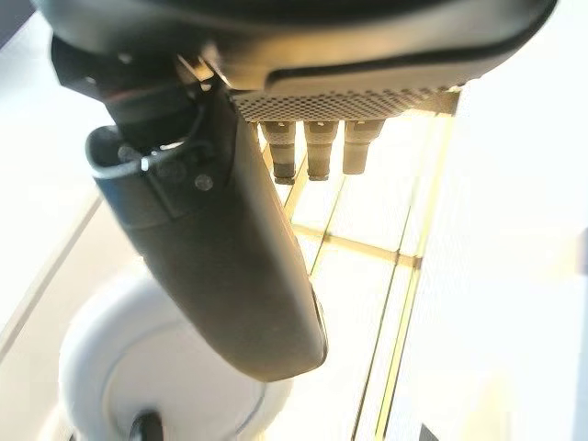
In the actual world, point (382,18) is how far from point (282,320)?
0.073 m or so.

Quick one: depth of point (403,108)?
It's about 0.075 m away.

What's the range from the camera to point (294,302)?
Around 0.081 m.

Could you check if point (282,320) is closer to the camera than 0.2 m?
Yes

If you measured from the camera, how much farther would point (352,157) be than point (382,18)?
Approximately 0.108 m.

